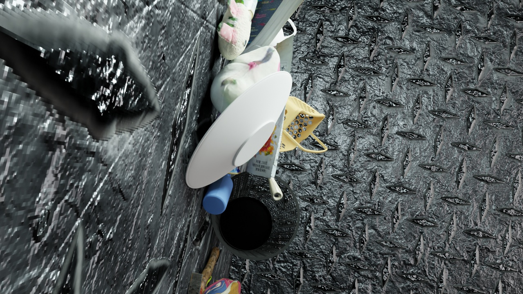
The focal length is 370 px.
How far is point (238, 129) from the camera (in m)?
0.560
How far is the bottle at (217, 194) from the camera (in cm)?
78.7
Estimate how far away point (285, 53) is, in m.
0.723
